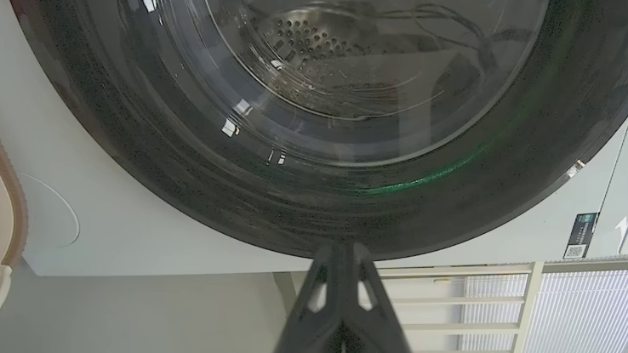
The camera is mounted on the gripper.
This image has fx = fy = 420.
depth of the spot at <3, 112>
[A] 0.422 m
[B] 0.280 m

[A] 0.422 m

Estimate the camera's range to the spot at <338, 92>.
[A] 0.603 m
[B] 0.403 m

[B] 0.403 m

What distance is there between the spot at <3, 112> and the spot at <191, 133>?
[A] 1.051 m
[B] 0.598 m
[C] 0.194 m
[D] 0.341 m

[C] 0.194 m

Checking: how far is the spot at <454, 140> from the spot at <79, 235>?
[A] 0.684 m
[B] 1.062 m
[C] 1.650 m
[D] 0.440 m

[D] 0.440 m

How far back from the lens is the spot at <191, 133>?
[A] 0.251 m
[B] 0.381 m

[B] 0.381 m

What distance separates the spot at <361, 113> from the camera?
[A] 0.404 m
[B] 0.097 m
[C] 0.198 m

[A] 0.404 m

